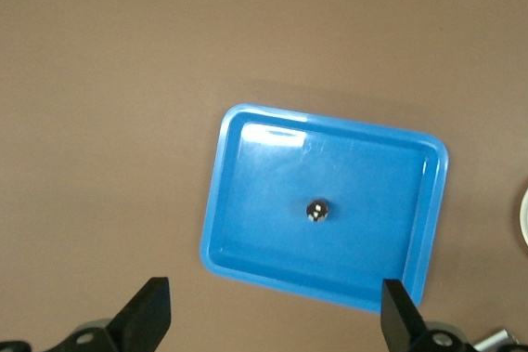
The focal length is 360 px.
side shift to align with the blue tray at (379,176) ... 0.130 m right
the blue tray approach depth from fingertips ... 0.375 m
wrist image vertical delta from the gripper's centerline to the blue tray ... 0.007 m up
